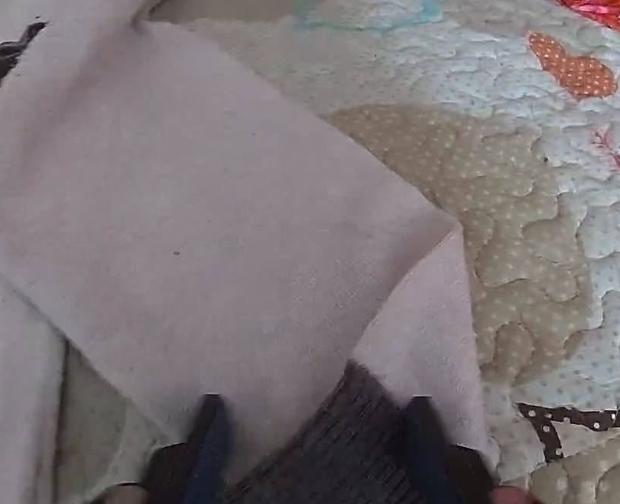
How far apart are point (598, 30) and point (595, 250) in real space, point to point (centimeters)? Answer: 18.9 cm
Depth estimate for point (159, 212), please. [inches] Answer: 6.1 in
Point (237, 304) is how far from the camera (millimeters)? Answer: 137 mm
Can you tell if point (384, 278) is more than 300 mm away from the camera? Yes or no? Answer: no
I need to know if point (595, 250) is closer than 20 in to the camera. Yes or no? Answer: yes
